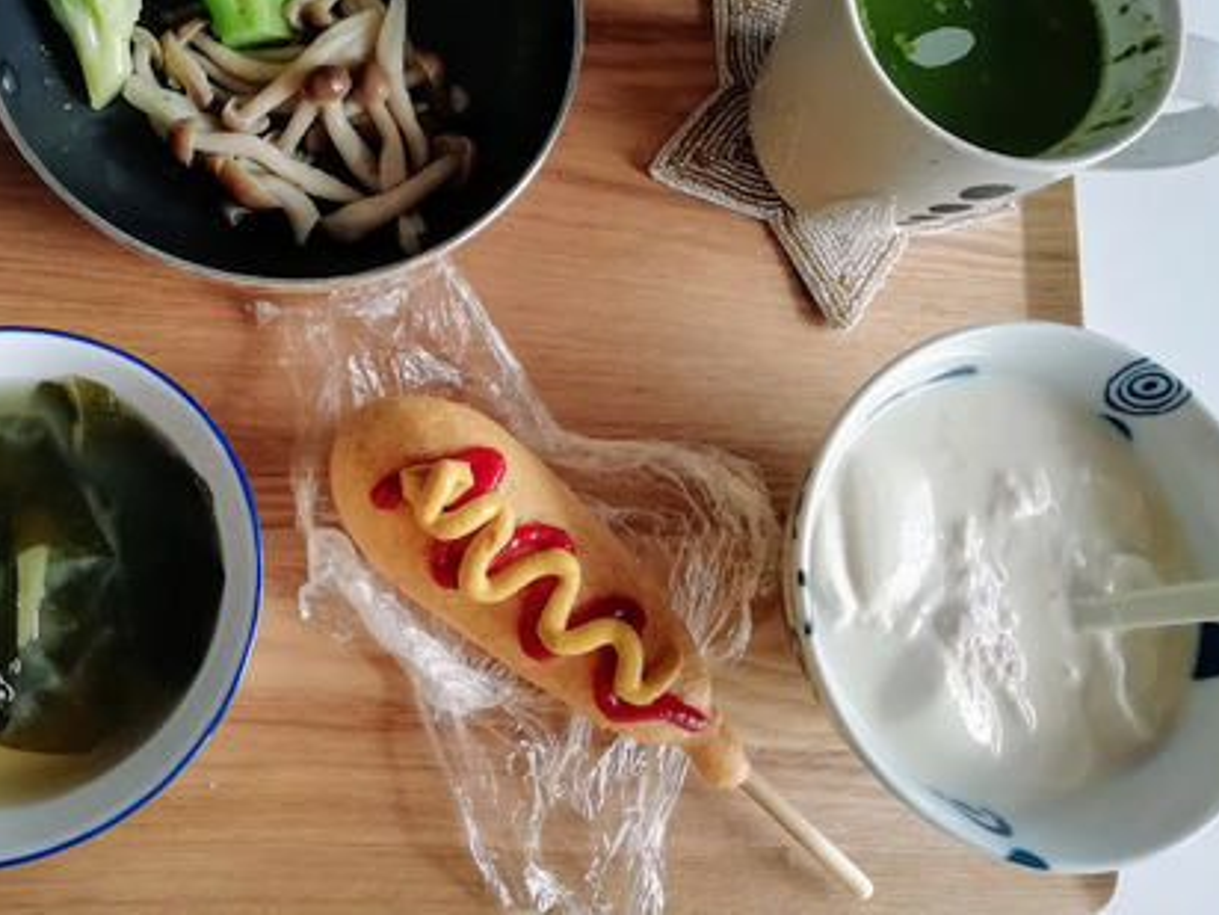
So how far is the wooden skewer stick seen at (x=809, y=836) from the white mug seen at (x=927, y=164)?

Around 16.2cm

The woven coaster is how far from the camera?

Around 52.6cm

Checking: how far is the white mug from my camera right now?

Around 46.8cm

